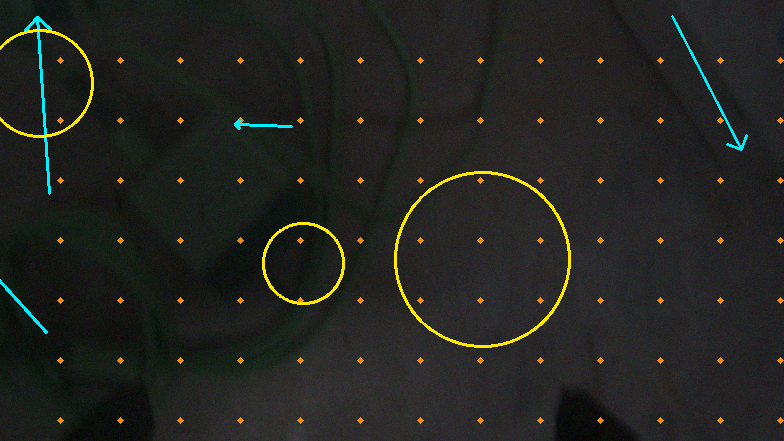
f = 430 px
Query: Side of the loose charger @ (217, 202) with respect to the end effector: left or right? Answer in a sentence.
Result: It's left for the loose charger @ (217, 202).
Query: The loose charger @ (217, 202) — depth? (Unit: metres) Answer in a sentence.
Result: The camera is 0.136 m from the loose charger @ (217, 202).
